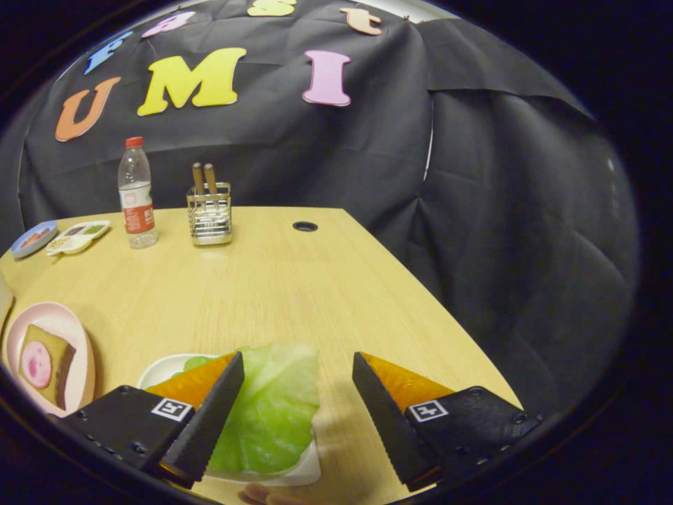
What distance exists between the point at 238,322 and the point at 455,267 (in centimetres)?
69.5

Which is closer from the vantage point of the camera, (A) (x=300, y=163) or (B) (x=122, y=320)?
(B) (x=122, y=320)

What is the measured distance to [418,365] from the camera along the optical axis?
0.203 meters

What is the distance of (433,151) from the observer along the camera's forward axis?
0.713 m

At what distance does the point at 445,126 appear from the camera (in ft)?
2.054

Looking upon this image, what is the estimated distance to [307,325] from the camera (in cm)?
23.6

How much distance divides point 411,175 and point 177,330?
86.5 centimetres

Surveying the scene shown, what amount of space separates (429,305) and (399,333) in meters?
0.093

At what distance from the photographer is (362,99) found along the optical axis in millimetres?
609

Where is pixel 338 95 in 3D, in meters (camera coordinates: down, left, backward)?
(-0.607, -0.032, -0.583)

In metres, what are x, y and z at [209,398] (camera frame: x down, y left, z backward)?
(0.080, 0.057, -0.072)

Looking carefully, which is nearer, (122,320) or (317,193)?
(122,320)

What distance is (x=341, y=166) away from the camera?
0.728m

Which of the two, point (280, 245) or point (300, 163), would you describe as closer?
point (280, 245)

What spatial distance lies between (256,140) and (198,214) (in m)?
0.413

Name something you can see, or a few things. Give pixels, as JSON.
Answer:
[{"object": "white tray", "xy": [301, 471]}]

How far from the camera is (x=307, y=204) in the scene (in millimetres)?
770

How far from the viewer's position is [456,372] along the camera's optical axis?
192 millimetres
